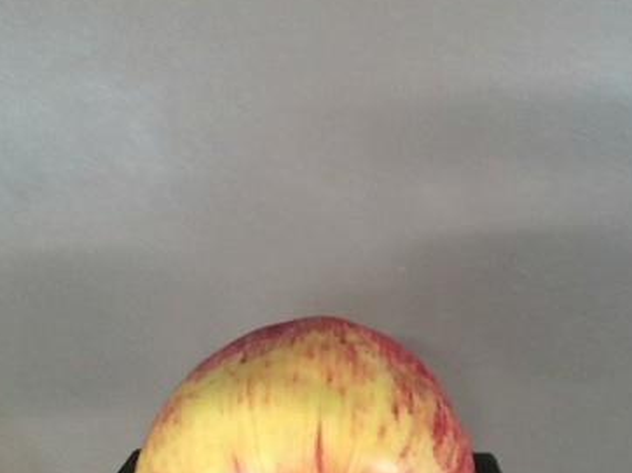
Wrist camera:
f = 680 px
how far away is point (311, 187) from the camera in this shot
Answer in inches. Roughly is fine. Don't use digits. twelve inches
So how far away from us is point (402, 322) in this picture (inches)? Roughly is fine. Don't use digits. twelve inches
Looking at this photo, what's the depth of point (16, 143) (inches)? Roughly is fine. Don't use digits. twelve inches
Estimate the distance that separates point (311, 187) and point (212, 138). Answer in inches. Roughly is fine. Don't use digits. two inches
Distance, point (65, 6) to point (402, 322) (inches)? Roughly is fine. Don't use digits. eight inches
